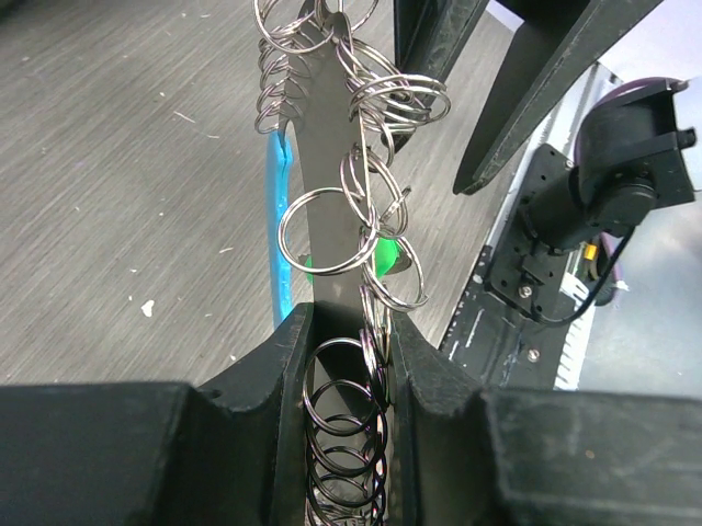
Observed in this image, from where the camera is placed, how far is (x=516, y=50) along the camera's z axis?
0.455 ft

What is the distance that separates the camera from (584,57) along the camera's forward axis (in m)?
0.11

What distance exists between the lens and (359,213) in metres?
0.12

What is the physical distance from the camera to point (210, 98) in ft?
1.14

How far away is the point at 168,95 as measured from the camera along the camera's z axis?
33.5 cm

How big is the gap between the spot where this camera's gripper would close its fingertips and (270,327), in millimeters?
163

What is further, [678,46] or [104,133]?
[678,46]

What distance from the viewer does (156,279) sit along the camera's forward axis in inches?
11.22

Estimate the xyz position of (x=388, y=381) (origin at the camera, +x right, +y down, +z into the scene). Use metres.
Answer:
(0.009, 0.029, 0.106)

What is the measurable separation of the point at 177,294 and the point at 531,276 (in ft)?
0.97

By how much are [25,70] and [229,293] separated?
21.5 centimetres

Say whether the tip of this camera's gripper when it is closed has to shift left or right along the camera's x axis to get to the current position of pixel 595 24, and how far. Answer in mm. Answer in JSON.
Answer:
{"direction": "right", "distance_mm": 64}

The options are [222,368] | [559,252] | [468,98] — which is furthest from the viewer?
[468,98]

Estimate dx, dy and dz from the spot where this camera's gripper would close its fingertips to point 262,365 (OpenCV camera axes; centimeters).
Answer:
(-1.6, 0.4, -5.9)

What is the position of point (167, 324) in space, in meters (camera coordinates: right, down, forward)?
(-0.119, 0.039, 0.278)

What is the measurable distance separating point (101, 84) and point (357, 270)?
0.30m

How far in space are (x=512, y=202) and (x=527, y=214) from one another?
27mm

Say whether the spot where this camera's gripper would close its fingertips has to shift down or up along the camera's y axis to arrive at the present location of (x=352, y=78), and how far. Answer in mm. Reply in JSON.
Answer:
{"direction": "up", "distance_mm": 68}

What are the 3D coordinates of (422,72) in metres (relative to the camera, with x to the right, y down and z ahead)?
(0.020, -0.054, 0.120)

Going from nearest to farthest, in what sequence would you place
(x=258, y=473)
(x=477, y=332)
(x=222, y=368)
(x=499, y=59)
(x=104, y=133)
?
(x=258, y=473) < (x=222, y=368) < (x=104, y=133) < (x=477, y=332) < (x=499, y=59)

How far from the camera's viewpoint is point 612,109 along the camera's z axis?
31.6cm

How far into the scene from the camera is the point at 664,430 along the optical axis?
0.107 feet

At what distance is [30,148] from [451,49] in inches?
11.68

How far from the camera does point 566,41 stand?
0.11 m

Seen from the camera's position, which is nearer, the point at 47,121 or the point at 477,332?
the point at 47,121

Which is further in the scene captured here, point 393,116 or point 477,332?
point 477,332

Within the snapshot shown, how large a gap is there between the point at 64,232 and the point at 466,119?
0.37 meters
